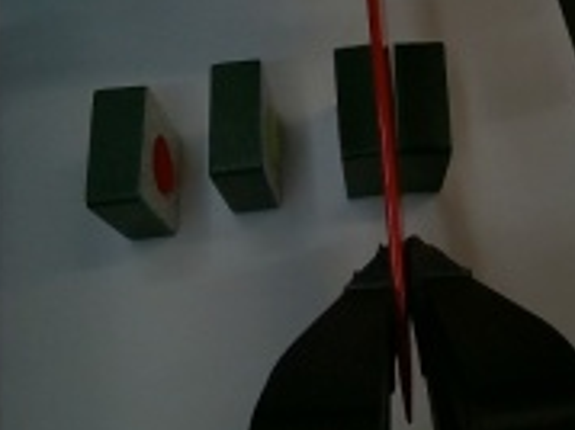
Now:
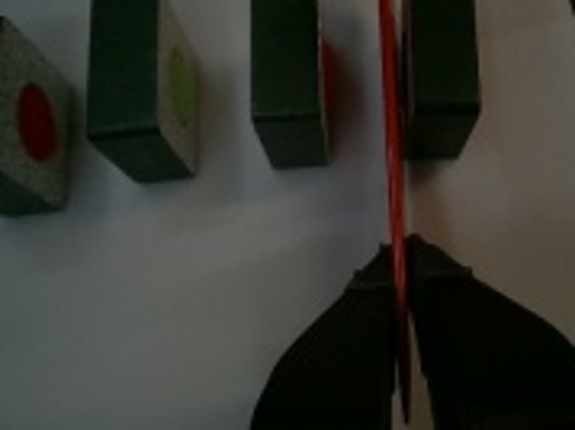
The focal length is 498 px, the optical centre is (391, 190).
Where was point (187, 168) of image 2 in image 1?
[275, 200]
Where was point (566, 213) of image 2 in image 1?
out of view
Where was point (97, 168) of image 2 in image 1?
[205, 201]
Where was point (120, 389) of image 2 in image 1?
[222, 375]
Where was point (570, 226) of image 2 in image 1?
out of view
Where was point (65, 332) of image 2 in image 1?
[178, 330]
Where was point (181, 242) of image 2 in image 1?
[268, 259]
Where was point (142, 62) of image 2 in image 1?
[249, 118]
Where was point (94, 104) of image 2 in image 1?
[214, 149]
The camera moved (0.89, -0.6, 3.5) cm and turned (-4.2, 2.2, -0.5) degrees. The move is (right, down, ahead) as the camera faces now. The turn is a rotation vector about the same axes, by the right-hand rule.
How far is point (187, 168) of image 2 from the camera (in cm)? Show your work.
Same point in image 1: (275, 200)
Lens distortion: small
Without the rotation = (275, 200) rotated by (4.2, -2.2, 0.5) degrees = (255, 162)
Parallax in x = 255 - 187 = 68 px
Pixels from centre = 255 - 391 = -136 px
Depth = (focal length × move right - pixels from centre × move ahead) / parallax = (498 × 0.89 - (-136) × 3.5) / 68 = (443.22 - (-476)) / 68 = 919.22 / 68 = 13.5 cm
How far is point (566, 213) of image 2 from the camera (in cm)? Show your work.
Same point in image 1: out of view, so can't triangulate
Depth ≈ 14.3 cm
